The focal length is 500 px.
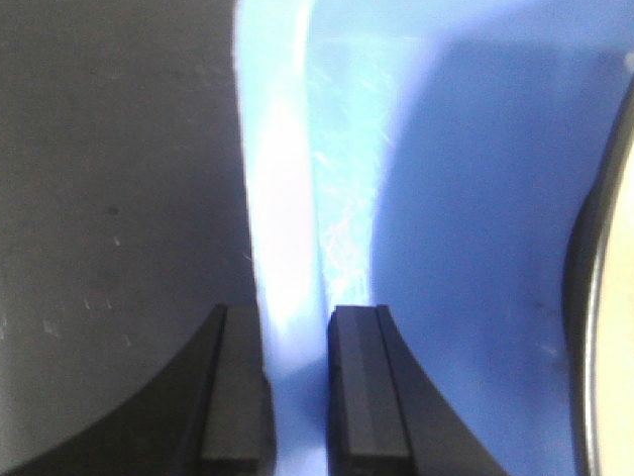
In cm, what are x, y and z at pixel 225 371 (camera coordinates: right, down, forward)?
(-1.6, 2.3, 8.8)

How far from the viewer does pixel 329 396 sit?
0.097 metres

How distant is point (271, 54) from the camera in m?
0.099

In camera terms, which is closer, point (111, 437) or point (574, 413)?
point (111, 437)

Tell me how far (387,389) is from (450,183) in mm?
127

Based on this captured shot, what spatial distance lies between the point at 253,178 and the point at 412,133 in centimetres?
10.5

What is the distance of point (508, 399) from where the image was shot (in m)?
0.207

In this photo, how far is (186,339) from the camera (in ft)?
0.793

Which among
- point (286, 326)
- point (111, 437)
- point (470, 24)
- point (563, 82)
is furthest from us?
point (563, 82)

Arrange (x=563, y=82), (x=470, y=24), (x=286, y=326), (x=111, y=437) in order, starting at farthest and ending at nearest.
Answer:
(x=563, y=82), (x=470, y=24), (x=286, y=326), (x=111, y=437)

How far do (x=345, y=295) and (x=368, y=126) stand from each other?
6.3cm

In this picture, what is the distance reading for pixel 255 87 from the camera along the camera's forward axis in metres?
0.099

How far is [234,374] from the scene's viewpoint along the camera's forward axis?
3.46 inches

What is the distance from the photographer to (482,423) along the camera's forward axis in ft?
0.669

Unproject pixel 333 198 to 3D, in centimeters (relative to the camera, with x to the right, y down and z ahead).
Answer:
(0.6, -1.5, 18.4)

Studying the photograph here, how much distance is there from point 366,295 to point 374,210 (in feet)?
0.106

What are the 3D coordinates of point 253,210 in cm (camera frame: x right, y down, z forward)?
(-1.3, -0.6, 10.2)

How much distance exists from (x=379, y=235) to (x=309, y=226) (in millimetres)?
90

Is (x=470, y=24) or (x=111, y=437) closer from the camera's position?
(x=111, y=437)

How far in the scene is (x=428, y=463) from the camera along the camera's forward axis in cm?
6.9

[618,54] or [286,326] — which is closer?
[286,326]

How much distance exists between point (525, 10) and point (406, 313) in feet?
0.381

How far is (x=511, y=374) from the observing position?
0.209m
